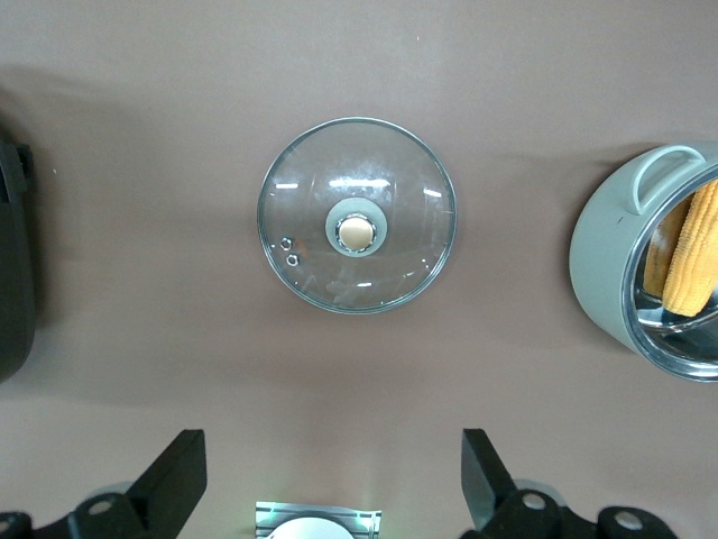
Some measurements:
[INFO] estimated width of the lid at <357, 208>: 237 mm.
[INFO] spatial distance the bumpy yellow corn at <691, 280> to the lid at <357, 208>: 376 mm.
